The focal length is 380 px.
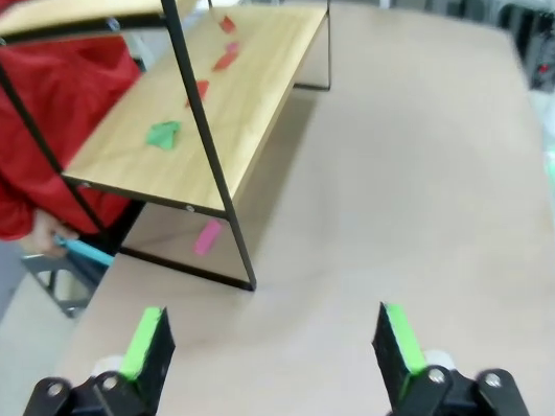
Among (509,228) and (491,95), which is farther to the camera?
(491,95)

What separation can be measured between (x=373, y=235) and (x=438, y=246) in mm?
86

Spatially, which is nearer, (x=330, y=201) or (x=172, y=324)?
(x=172, y=324)

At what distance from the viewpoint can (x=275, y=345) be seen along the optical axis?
400mm

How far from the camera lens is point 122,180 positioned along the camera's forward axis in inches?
13.73

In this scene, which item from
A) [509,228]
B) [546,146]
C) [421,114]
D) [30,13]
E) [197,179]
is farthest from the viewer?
[546,146]

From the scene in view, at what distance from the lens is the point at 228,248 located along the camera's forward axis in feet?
1.584

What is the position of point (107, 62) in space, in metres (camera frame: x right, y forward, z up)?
(-0.301, 0.592, 0.259)

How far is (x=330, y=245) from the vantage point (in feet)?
1.547

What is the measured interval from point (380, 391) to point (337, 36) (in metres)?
0.716

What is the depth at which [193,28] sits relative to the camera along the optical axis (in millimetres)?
526

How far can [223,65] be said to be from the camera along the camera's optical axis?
450 mm

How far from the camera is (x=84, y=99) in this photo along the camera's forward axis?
1.792 feet

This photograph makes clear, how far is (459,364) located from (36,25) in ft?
1.629

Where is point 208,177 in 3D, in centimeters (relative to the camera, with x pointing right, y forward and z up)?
(-6.2, 33.9, 2.8)

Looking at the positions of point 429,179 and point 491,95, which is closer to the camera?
point 429,179

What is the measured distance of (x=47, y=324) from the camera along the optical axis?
1357mm

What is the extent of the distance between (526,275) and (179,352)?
439 mm

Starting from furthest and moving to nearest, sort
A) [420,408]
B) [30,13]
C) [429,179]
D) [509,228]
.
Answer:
1. [429,179]
2. [509,228]
3. [30,13]
4. [420,408]

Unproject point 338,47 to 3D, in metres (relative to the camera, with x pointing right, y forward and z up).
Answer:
(0.131, 0.750, 0.339)

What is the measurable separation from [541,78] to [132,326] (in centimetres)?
277.2

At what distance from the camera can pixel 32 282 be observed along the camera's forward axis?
147.6 cm

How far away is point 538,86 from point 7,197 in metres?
2.764
